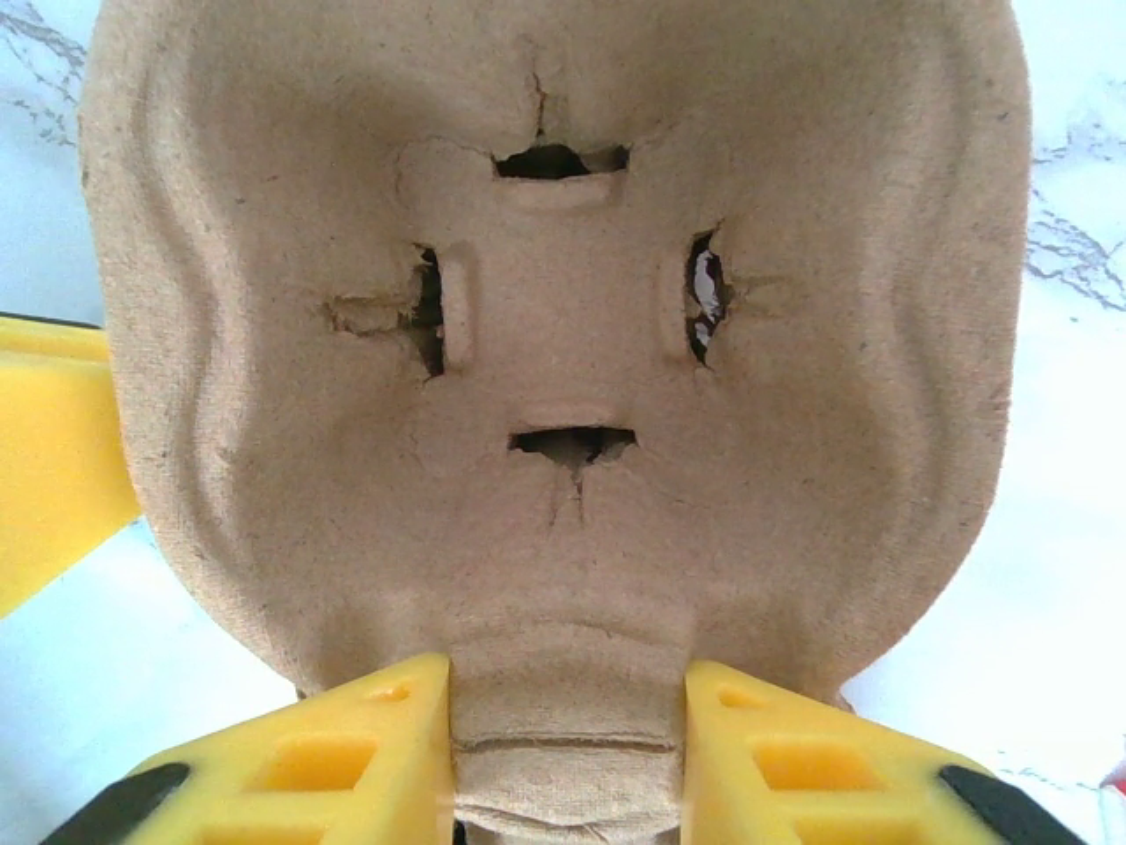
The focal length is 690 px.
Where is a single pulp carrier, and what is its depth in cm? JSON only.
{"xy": [563, 335], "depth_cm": 12.1}
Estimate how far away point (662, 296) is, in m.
0.12
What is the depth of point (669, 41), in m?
0.09
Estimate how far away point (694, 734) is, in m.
0.07
